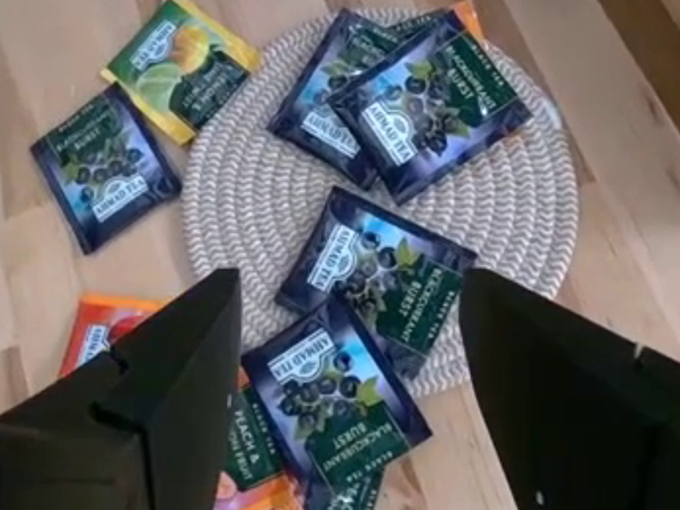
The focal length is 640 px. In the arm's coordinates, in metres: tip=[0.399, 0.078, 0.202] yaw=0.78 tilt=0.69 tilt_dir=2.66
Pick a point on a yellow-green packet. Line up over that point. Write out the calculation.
Yellow-green packet: pixel (183, 65)
Spot straight below the gripper: (426, 343)
Error right in the picture ≈ -0.124 m
Error up in the picture ≈ 0.151 m
Picture right, in the arm's axes = (cos(yaw), sin(yaw)) = (cos(0.78), sin(0.78)) = (0.711, 0.703)
Picture up, in the arm's axes = (-sin(yaw), cos(yaw)) = (-0.703, 0.711)
Move = error right * picture right + error up * picture up = -0.124 * (0.711, 0.703) + 0.151 * (-0.703, 0.711) = (-0.194, 0.020) m
Target = tip + move = (0.399, 0.078) + (-0.194, 0.020) = (0.205, 0.098) m
Length of the move = sqrt((-0.194)^2 + 0.020^2) = 0.195 m
Lined up before moving (within 0.02 m)? 0.195 >= 0.02, so no
